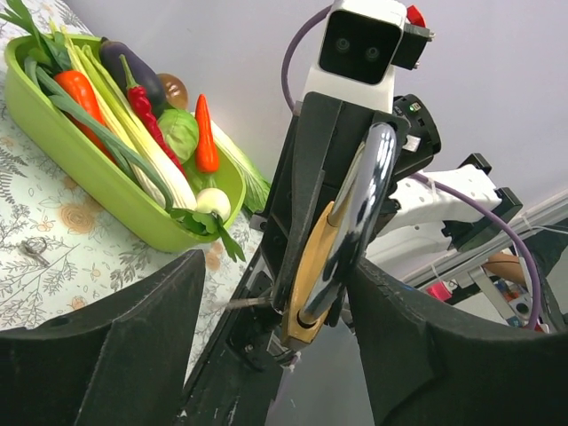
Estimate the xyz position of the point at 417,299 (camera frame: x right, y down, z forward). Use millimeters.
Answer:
(37, 22, 92)

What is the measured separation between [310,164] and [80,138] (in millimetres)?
331

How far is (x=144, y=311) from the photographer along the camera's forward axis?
85mm

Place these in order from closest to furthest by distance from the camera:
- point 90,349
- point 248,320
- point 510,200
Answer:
point 90,349 < point 510,200 < point 248,320

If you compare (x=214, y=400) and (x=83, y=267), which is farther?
(x=214, y=400)

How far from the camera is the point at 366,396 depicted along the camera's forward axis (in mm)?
732

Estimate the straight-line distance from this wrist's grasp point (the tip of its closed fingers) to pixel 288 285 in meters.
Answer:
0.014

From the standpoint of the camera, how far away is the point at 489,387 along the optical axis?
5.4 cm

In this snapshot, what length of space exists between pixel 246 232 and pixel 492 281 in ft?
1.863

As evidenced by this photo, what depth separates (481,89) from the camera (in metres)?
0.653

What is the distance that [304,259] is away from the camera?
0.455 ft

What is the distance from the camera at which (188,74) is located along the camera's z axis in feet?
2.438

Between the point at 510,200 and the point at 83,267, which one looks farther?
the point at 510,200

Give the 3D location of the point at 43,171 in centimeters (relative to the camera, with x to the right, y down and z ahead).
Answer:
(-29.3, -5.6, 43.1)

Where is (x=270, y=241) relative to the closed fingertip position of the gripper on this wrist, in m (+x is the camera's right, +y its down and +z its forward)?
(-0.003, -0.002, 0.069)

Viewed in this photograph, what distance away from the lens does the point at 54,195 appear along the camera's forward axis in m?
0.425

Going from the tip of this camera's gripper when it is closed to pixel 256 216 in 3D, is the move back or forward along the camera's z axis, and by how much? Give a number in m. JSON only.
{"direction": "forward", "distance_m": 0.085}

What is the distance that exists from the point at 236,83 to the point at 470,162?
0.484m

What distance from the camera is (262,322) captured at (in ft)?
1.884

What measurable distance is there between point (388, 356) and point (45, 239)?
0.409m

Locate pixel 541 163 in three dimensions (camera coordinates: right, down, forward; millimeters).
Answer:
(525, -104, 681)

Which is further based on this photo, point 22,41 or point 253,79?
point 253,79

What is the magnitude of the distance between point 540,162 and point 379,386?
778 millimetres

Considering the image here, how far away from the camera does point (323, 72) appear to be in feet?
0.724

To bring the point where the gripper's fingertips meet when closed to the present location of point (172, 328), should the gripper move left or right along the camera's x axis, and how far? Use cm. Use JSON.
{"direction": "left", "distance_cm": 3.1}

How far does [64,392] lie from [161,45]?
31.72 inches

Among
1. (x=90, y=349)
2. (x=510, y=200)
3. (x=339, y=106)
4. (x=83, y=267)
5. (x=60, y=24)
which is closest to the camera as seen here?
(x=90, y=349)
